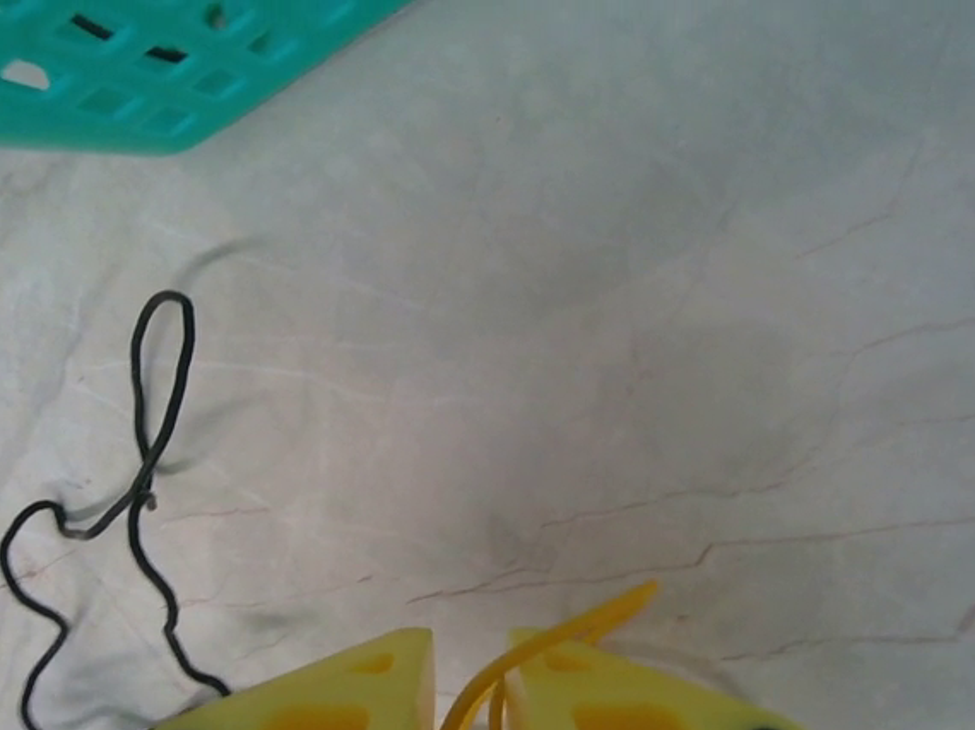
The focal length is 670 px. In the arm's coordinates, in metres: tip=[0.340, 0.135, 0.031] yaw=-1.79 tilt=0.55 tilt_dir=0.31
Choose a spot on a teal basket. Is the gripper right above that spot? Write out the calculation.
Teal basket: at (132, 74)
Going straight down, the gripper lands at: (503, 620)
Offset right in the picture ≈ -0.040 m
Offset up in the picture ≈ 0.080 m
Picture right, in the arm's axes = (cos(yaw), sin(yaw)) = (cos(-1.79), sin(-1.79)) = (-0.217, -0.976)
Picture up, in the arm's axes = (-sin(yaw), cos(yaw)) = (0.976, -0.217)
Move = offset right × picture right + offset up × picture up = -0.040 × (-0.217, -0.976) + 0.080 × (0.976, -0.217) = (0.087, 0.022) m
New position = tip + move = (0.340, 0.135) + (0.087, 0.022) = (0.427, 0.157) m
Length of the move = √(0.087² + 0.022²) = 0.090 m
Lined up (within 0.02 m)? 0.090 ≥ 0.02, so no
